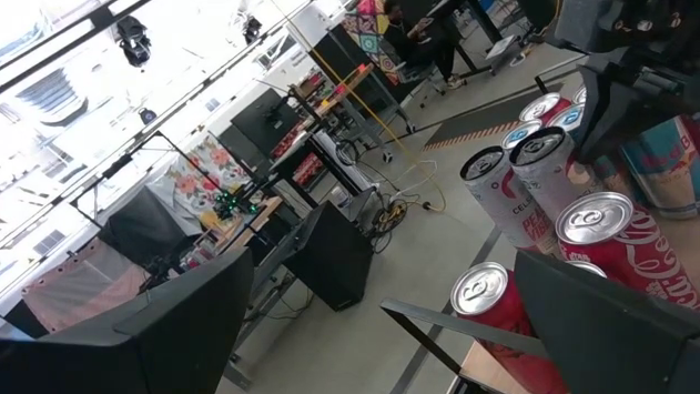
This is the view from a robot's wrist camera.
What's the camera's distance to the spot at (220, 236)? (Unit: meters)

The estimated depth of the spot at (220, 236) from the camera is 2.875 m.

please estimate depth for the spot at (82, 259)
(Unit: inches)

Measured from the camera, the spot at (82, 259) is 121.3 in away.

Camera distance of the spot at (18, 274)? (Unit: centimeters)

From the viewpoint of this photo, the spot at (18, 274) is 335.3 cm away.

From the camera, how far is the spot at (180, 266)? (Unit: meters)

The spot at (180, 266) appears at a camera distance of 3.050 m.

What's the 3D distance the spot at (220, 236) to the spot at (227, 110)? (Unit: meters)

Measured point to point, the spot at (220, 236) and the spot at (227, 110) are 2.160 m apart.

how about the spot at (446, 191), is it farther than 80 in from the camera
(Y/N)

Y.

